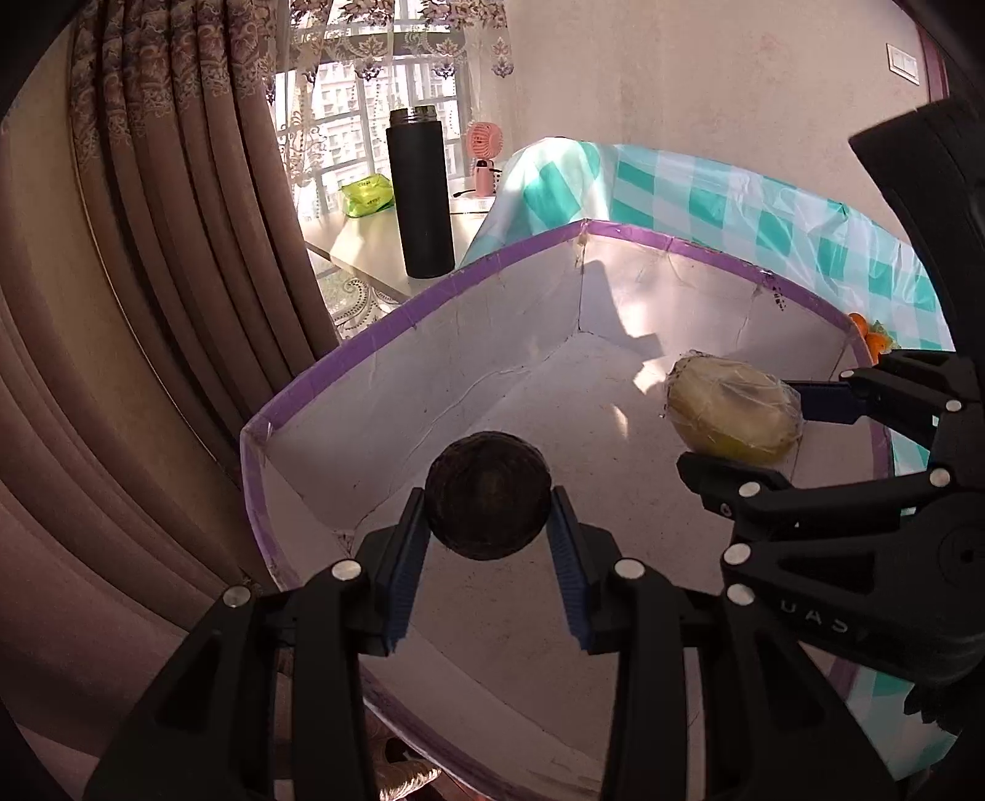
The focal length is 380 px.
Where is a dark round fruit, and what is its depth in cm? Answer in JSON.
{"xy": [487, 488], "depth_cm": 10.9}
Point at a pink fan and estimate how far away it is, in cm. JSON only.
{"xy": [484, 137], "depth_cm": 65.0}
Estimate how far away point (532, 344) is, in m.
0.317
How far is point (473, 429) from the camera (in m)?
0.287
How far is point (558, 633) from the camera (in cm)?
17.8
